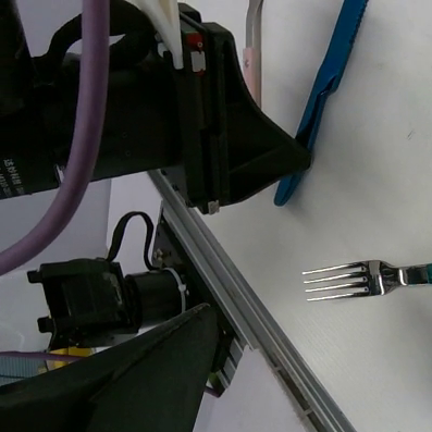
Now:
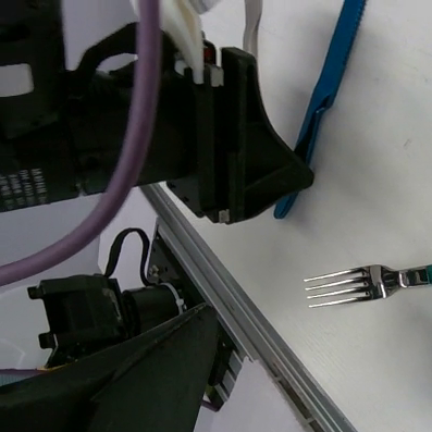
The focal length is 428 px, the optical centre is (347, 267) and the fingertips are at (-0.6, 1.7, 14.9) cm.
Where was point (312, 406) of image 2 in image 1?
[311, 398]
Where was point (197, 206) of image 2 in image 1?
[186, 196]
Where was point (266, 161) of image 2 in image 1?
[255, 141]
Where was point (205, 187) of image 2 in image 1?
[192, 176]
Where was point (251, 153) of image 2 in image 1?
[235, 135]
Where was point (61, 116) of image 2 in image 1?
[28, 104]
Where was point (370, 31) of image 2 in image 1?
[377, 12]
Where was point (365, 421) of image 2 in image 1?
[361, 418]
